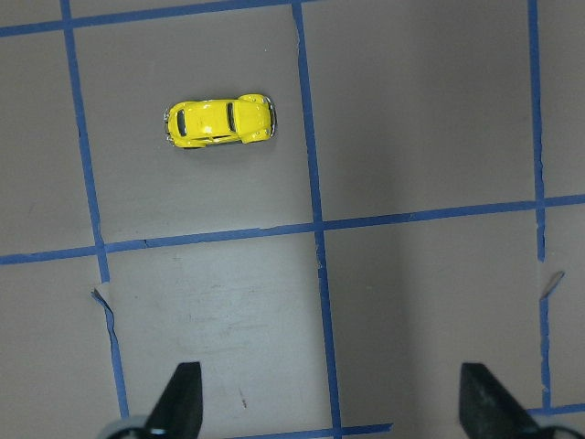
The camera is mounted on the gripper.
the yellow beetle car in-plane fingertip correction (centimetres; positive means right and up):
(-11.2, 12.6)
camera range to the yellow beetle car (centimetres):
42.3
